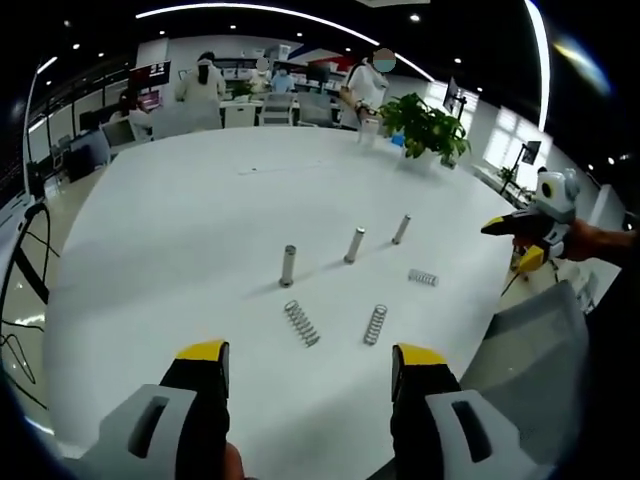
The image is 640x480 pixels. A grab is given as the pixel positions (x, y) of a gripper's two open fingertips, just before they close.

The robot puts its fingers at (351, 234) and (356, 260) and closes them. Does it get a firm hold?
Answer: Yes

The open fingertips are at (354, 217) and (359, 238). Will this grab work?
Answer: No

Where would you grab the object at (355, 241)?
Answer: [[341, 245], [366, 248]]

